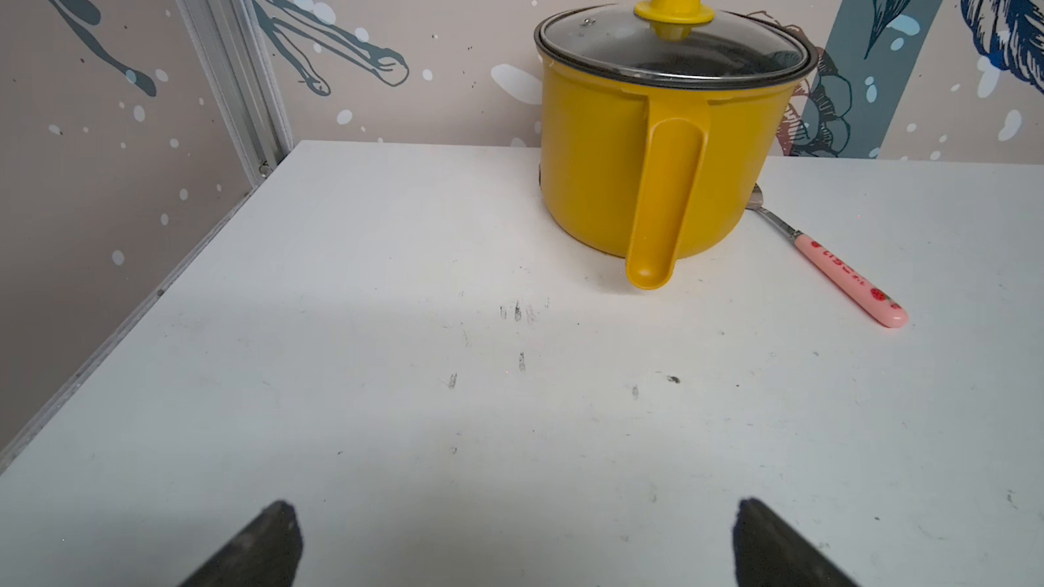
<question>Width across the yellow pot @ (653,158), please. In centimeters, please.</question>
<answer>It measures about 16.0 cm.</answer>
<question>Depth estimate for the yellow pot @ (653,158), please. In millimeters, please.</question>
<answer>The depth is 220 mm.</answer>
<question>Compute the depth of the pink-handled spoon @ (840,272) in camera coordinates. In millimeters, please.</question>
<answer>About 291 mm from the camera.</answer>
